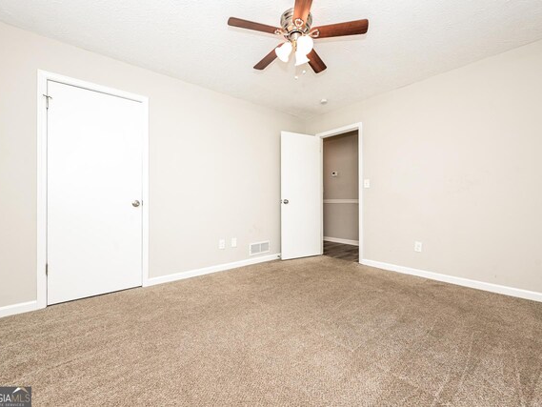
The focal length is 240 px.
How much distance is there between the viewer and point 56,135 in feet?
7.59

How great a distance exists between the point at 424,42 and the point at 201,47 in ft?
7.17

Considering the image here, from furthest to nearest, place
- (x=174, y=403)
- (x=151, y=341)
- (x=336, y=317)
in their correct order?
(x=336, y=317)
(x=151, y=341)
(x=174, y=403)

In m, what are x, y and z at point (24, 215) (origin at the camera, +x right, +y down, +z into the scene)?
(-2.20, 0.11, 2.16)

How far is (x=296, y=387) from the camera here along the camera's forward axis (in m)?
1.21

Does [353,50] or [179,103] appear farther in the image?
[179,103]

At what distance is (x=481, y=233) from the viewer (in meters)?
2.55

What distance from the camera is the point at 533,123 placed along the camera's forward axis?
224 centimetres

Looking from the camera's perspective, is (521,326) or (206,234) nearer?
(521,326)

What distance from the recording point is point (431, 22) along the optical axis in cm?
200

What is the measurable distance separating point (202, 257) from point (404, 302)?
7.91ft

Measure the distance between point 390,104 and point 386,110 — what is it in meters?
0.08

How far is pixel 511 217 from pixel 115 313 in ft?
12.8

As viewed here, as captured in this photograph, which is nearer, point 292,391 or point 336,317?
point 292,391

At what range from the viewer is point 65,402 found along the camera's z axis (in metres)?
1.14

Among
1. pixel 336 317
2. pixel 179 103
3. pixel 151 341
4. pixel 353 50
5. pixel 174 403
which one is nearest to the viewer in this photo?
pixel 174 403

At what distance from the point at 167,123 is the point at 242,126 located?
3.61 ft

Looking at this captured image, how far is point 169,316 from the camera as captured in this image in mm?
2015

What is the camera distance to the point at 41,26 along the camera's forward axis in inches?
83.4

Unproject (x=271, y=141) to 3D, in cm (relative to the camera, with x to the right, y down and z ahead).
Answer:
(2, -104, 398)

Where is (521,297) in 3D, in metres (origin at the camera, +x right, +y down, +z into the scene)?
(2.48, 0.93, 2.28)

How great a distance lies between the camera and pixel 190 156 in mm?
3113

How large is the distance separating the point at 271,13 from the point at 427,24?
53.4 inches
